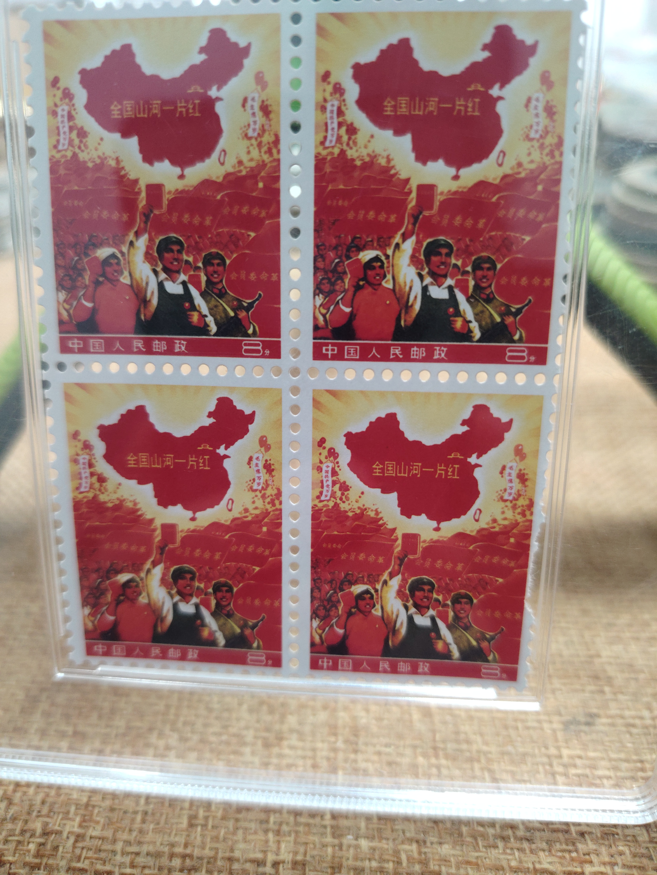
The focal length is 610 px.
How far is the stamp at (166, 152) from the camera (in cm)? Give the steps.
Edge pixels: (162, 15), (162, 355)
Actual size ≈ 3.9 cm
Size in the image = 355 - 15 = 340 px
Depth = focal length × actual size / size in the image = 610 × 3.9 / 340 = 7.0 cm
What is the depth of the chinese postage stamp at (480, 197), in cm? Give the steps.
Edge pixels: (440, 11), (440, 363)
Actual size ≈ 3.9 cm
Size in the image = 363 - 11 = 352 px
Depth = focal length × actual size / size in the image = 610 × 3.9 / 352 = 6.8 cm
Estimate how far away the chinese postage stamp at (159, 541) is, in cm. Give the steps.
Edge pixels: (171, 385), (171, 659)
Actual size ≈ 3.5 cm
Size in the image = 659 - 385 = 274 px
Depth = focal length × actual size / size in the image = 610 × 3.5 / 274 = 7.8 cm
